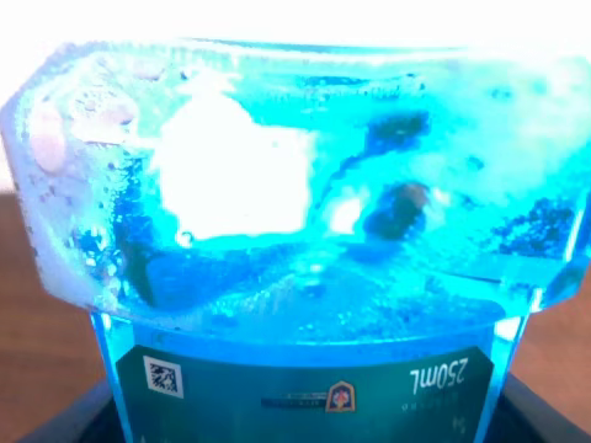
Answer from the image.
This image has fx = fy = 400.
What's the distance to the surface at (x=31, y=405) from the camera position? Close to 0.329 metres.
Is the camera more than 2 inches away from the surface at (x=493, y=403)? Yes.
